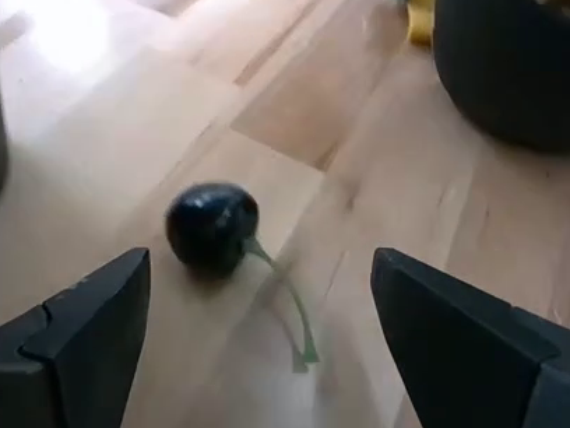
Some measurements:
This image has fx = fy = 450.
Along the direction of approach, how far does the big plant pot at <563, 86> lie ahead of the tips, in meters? 0.040 m.
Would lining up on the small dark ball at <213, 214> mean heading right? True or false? False.
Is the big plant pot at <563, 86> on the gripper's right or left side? Right.
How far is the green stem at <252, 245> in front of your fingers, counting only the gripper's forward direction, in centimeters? 1.9 cm.
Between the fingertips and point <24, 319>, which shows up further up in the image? The fingertips.
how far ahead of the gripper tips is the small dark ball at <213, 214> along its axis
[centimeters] 1.1 cm.
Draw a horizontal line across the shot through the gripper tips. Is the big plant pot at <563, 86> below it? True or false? False.
